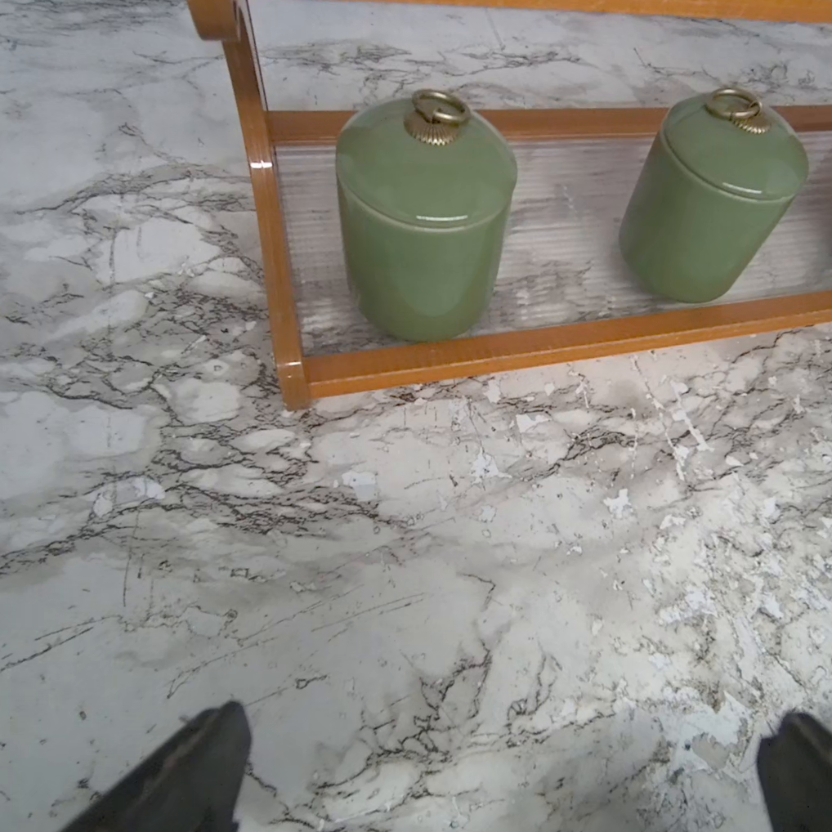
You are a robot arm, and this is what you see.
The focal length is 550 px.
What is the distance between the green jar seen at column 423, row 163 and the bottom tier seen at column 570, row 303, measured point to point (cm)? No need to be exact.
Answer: 14
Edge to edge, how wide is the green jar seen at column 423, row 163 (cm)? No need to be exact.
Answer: 7
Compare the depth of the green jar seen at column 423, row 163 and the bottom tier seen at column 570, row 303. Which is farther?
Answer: bottom tier
